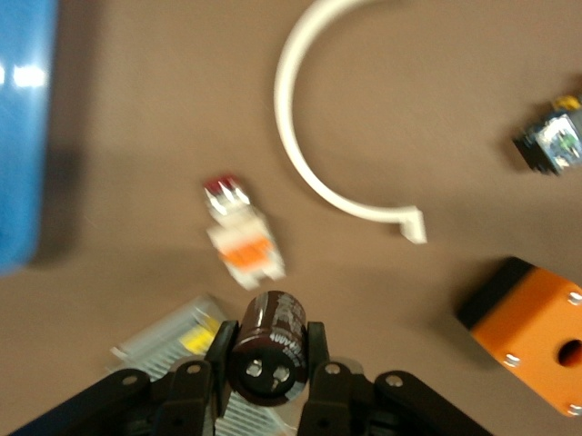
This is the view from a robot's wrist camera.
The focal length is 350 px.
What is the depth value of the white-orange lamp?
24.8cm

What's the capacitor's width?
2.8cm

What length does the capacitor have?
4.7cm

